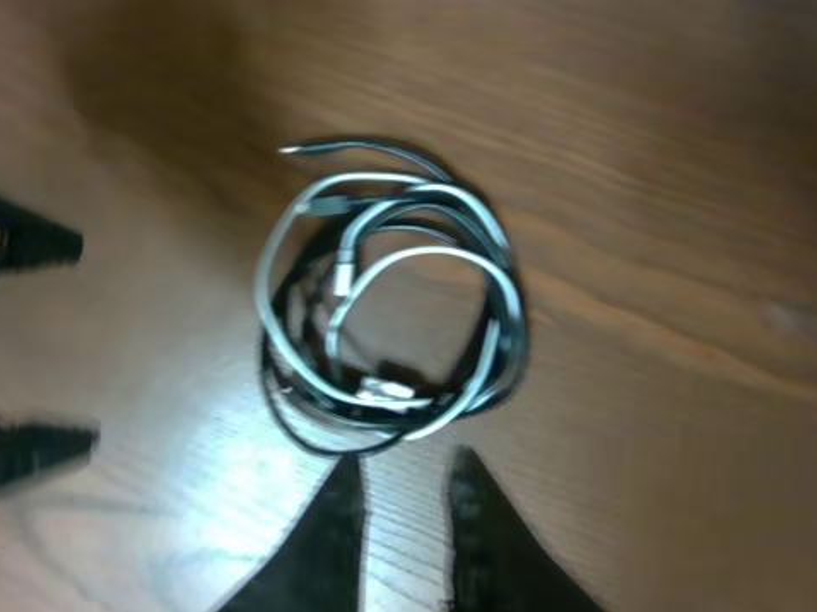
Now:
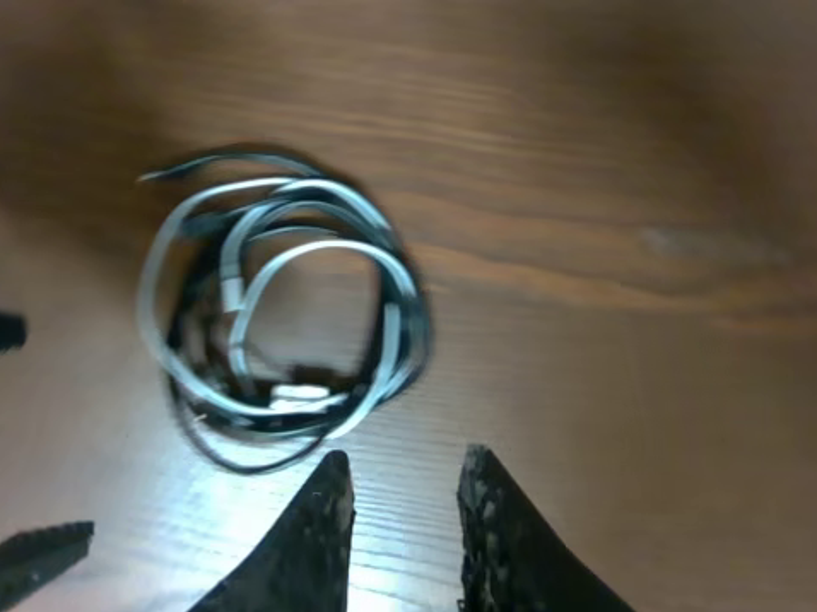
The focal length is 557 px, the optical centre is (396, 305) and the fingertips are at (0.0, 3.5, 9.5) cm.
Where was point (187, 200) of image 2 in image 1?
[320, 181]
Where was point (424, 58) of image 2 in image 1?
[576, 85]
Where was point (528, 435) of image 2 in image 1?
[601, 482]
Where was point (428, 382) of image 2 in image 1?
[510, 406]
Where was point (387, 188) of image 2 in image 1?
[513, 208]
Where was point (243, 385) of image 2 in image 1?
[332, 368]
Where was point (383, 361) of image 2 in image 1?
[475, 376]
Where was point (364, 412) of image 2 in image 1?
[444, 422]
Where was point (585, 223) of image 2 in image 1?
[709, 284]
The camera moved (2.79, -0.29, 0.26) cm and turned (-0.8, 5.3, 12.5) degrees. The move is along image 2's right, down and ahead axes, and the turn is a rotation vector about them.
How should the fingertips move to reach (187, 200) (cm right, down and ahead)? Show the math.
Match in image 1: (320, 181)
Lens distortion: small
Without the rotation = (320, 181) rotated by (0.8, -5.3, -12.5) degrees = (240, 196)
Disparity in x = 240 - 187 = 53 px
Pixels from centre = 240 - 396 = -156 px
Depth = (focal length × move right - pixels from centre × move ahead) / disparity = (557 × 2.79 - (-156) × 0.26) / 53 = (1554.03 - (-40.56)) / 53 = 1594.59 / 53 = 30.1 cm
Right of the camera = (x - centre x) × depth / focal length = (187 - 396) × 30.1 / 557 = -11.3 cm
Down from the camera = (y - centre y) × depth / focal length = (200 - 305) × 30.1 / 557 = -5.7 cm
Offset = (right, down, depth) - fingertips = (-11.3, -5.7, 30.1) - (0.0, 3.5, 9.5) = (-11.3, -9.2, 20.6) cm
If I closed now, would that point be between the fingertips? no
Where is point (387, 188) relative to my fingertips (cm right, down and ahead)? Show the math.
Match in image 1: (513, 208)
Lens distortion: small
Without the rotation = (513, 208) rotated by (0.8, -5.3, -12.5) degrees = (437, 184)
Disparity in x = 437 - 387 = 50 px
Pixels from centre = 437 - 396 = 41 px
Depth = (focal length × move right - pixels from centre × move ahead) / disparity = (557 × 2.79 - 41 × 0.26) / 50 = (1554.03 - 10.66) / 50 = 1543.37 / 50 = 30.9 cm
Right of the camera = (x - centre x) × depth / focal length = (387 - 396) × 30.9 / 557 = -0.5 cm
Down from the camera = (y - centre y) × depth / focal length = (188 - 305) × 30.9 / 557 = -6.5 cm
Offset = (right, down, depth) - fingertips = (-0.5, -6.5, 30.9) - (0.0, 3.5, 9.5) = (-0.5, -10.0, 21.4) cm
If I closed now, would that point be between the fingertips? no
